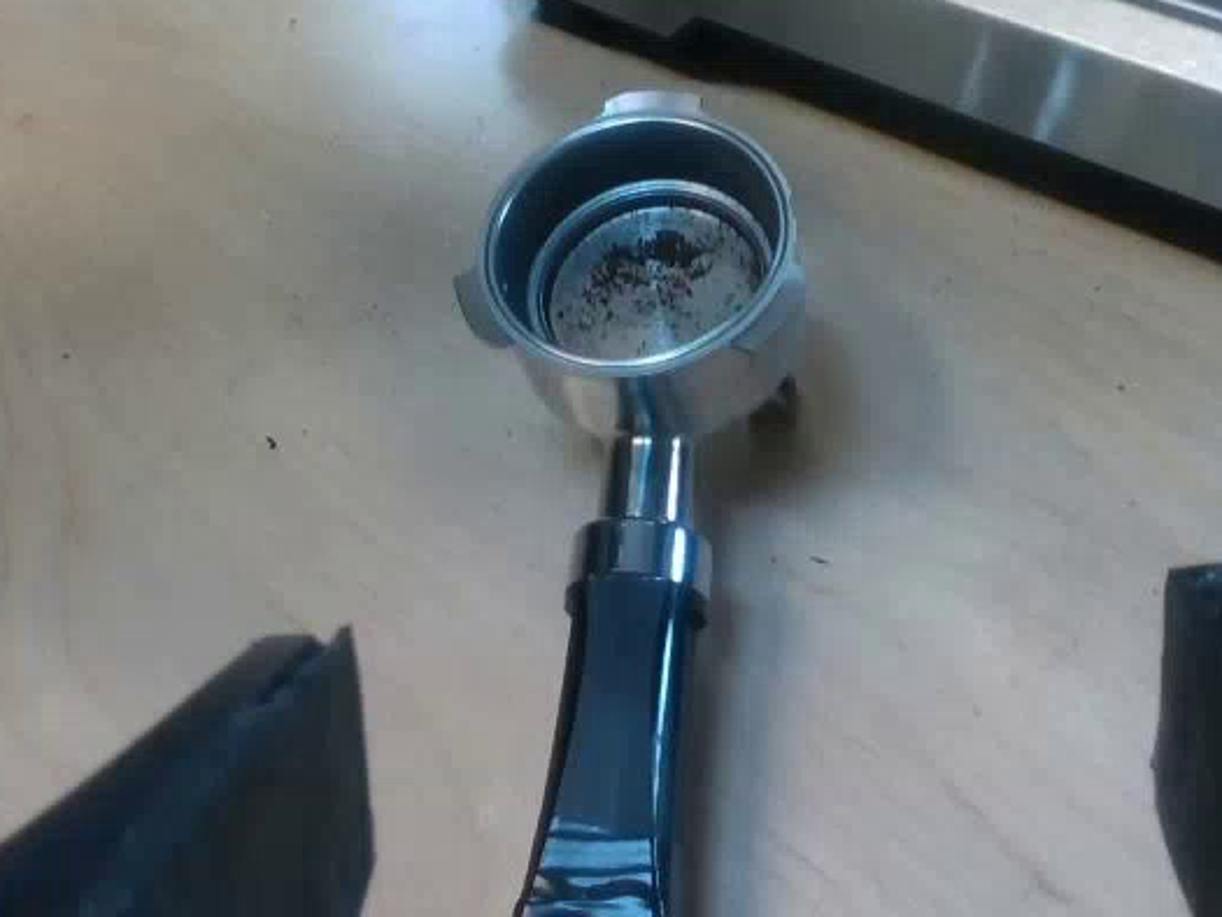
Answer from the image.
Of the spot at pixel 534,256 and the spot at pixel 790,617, the spot at pixel 790,617 is lower.
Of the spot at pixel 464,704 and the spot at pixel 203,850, the spot at pixel 464,704 is lower.
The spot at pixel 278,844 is 16.8 cm above the table.
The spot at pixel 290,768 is 16.9 cm above the table.
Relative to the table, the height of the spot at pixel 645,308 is 4.6 cm.
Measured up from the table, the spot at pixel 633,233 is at 4.9 cm.
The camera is 25.4 cm above the table.
